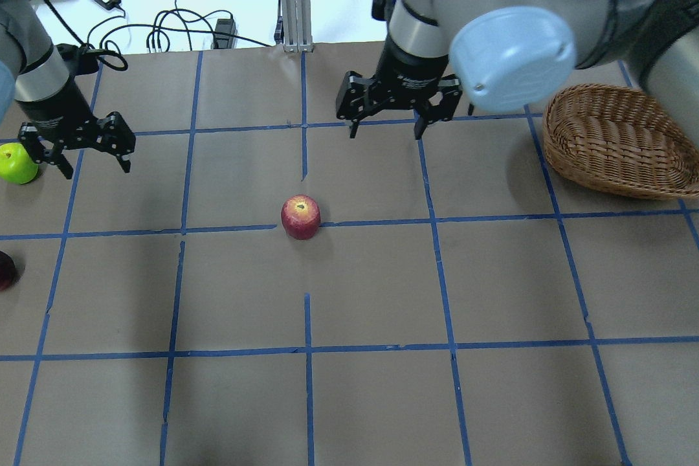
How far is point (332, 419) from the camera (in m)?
0.738
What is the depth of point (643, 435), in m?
0.707
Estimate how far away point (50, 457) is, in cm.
74.0
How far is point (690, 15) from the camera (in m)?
0.301
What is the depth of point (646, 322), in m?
0.776
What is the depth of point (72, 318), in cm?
83.1
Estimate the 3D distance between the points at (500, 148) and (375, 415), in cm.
58.8
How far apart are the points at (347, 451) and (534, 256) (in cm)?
48.3
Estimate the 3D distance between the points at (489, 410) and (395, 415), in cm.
15.2
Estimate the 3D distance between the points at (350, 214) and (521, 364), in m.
0.394
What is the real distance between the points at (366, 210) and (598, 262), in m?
0.430
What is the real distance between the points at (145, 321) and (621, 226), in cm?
90.3
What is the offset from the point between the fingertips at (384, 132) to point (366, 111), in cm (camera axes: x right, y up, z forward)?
-3.5, 1.1, -6.7
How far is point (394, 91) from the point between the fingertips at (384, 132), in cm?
12.7
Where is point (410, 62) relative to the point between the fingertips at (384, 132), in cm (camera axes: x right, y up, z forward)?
-0.3, 3.9, -15.7
